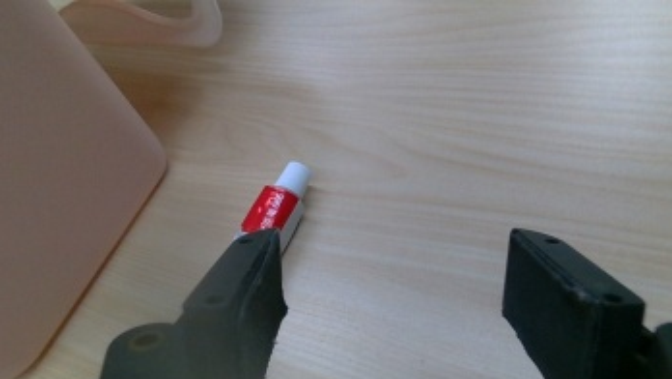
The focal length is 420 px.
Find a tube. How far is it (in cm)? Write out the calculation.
Pixel: (275, 211)
Endpoints: (262, 194), (302, 214)
Apparent size = sqrt((302 - 262)**2 + (214 - 194)**2) = 45 px
Real size ~ 2.1 cm
Depth = focal length * real size / apparent size = 420 * 2.1 / 45 = 19.6 cm
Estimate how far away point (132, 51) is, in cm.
32.8
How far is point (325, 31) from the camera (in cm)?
28.8
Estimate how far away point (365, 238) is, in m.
0.20
